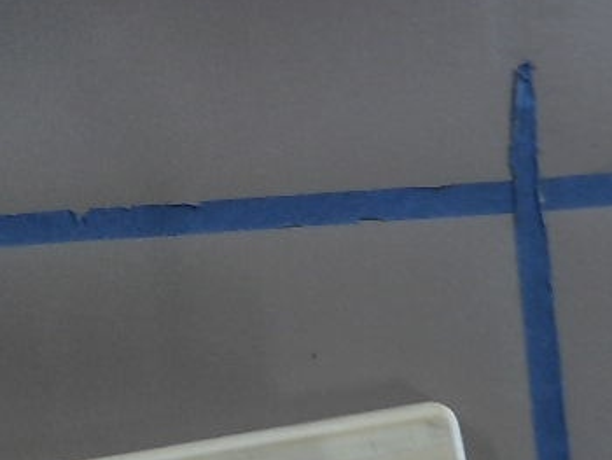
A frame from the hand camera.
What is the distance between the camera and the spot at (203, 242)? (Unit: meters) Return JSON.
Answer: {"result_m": 0.243}
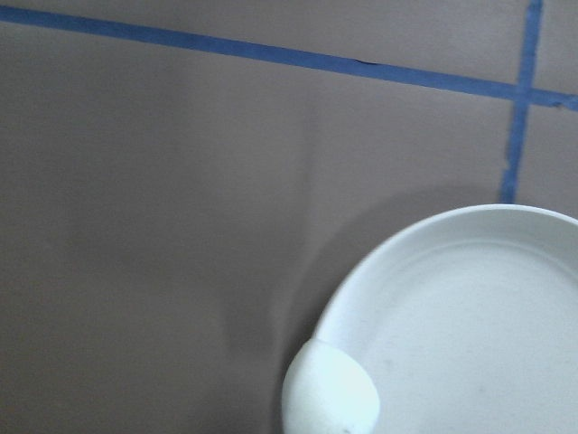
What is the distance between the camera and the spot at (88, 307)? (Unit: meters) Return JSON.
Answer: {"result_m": 0.242}
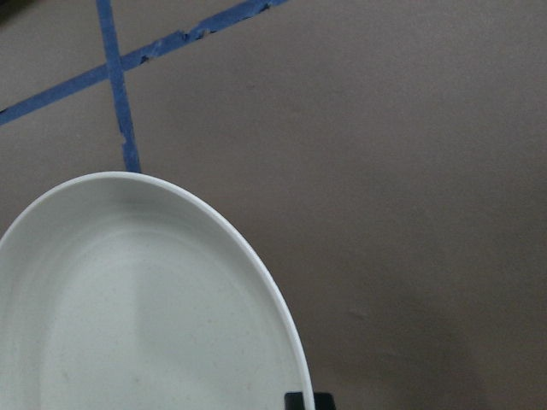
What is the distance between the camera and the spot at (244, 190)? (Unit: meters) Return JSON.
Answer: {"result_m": 0.205}
